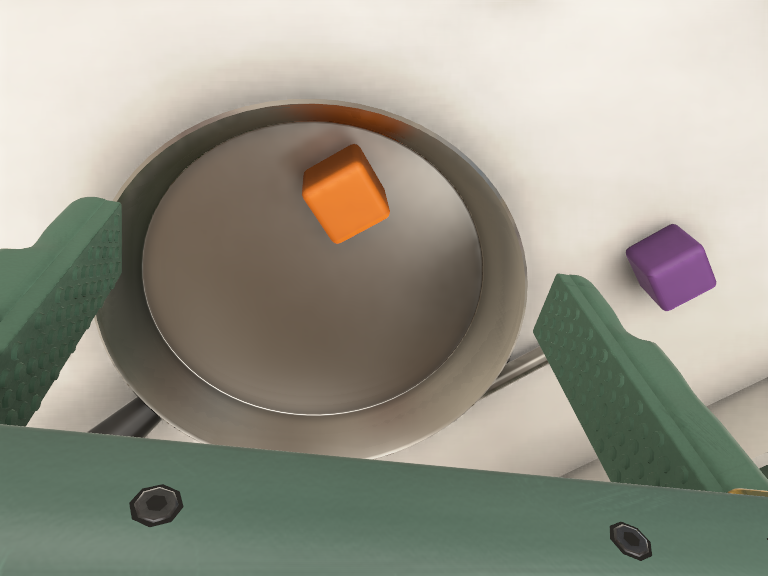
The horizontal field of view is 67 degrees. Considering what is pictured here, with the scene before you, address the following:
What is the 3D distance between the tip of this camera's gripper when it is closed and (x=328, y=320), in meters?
0.125

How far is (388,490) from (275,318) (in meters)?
0.214

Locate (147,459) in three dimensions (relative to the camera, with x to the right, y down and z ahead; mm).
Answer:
(-24, 18, 60)

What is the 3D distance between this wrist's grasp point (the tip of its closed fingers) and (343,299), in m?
0.118

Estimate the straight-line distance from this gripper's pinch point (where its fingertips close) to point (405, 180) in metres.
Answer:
0.101

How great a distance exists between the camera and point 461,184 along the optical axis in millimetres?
238

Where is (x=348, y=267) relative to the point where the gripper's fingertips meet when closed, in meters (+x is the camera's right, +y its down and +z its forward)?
(-0.006, -0.005, 0.109)

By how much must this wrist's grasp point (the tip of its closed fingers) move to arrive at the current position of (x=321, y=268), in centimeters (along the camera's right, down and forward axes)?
(-1.8, -0.5, 10.8)

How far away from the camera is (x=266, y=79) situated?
0.222 meters

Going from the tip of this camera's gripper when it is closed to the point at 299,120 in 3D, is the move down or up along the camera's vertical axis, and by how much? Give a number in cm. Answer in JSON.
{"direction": "up", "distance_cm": 6.1}

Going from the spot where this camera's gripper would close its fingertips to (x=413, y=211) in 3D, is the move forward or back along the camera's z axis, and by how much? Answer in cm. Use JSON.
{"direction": "forward", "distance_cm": 9.8}

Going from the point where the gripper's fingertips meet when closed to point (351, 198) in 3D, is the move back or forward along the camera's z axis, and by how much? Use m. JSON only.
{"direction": "forward", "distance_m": 0.064}

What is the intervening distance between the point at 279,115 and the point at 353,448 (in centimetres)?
16.7

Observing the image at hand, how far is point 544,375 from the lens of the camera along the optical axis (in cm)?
31.1

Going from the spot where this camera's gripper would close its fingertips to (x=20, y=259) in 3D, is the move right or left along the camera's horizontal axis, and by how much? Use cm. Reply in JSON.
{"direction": "left", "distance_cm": 5.7}

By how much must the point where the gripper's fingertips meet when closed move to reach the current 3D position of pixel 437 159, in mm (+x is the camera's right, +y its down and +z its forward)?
(31, -47, 78)

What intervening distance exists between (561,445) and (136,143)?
0.274 metres

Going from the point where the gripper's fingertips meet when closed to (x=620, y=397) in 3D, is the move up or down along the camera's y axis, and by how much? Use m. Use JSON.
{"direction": "down", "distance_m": 0.027}

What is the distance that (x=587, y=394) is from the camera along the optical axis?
13.4 centimetres

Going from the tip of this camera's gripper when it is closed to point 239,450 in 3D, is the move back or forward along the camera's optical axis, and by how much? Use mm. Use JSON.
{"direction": "back", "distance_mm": 89}
